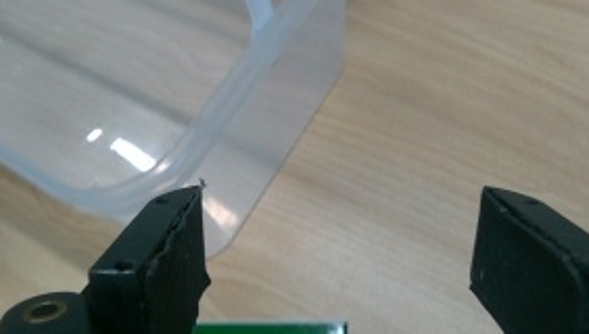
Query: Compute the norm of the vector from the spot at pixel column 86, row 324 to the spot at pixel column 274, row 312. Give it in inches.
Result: Around 6.9 inches.
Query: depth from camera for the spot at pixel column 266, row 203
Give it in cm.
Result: Close to 25.6 centimetres.
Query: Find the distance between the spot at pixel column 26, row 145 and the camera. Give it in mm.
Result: Approximately 291 millimetres.
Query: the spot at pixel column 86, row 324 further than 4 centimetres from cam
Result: Yes.
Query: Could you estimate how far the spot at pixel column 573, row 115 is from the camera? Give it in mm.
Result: About 263 millimetres from the camera.
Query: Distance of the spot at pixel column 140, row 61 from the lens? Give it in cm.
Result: It's roughly 31.3 centimetres from the lens.
